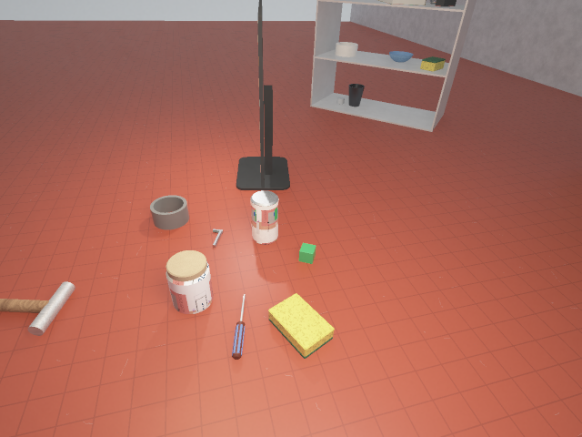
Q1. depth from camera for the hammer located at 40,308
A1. 66.5 cm

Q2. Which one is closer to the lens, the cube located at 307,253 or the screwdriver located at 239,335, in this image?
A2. the screwdriver

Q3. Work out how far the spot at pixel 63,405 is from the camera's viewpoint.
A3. 54.1 cm

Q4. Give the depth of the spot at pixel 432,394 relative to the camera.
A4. 57.3 cm

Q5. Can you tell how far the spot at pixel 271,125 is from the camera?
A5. 104.6 cm

